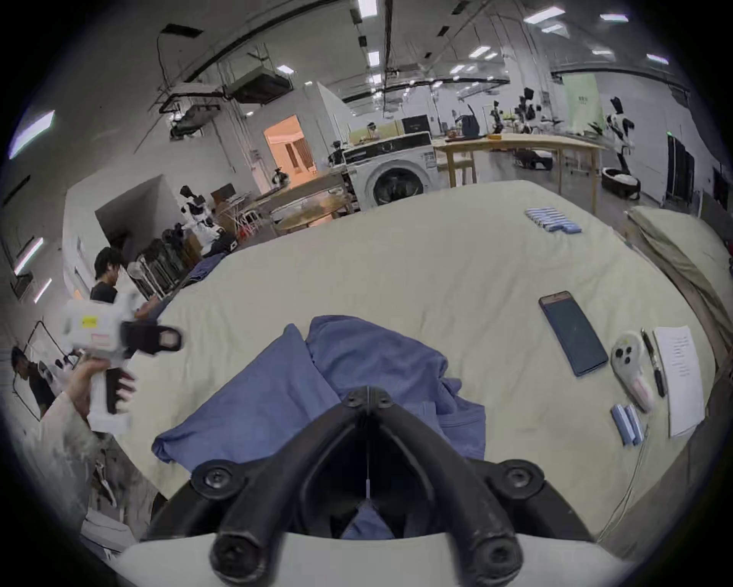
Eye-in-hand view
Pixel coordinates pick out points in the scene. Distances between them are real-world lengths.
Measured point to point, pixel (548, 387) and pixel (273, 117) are 7.3 meters apart.
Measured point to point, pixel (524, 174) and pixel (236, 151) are 6.8 meters apart.
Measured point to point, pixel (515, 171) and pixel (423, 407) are 4.5 meters apart.
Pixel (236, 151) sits 4.5 meters from the camera.
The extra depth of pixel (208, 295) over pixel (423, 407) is 0.5 meters.
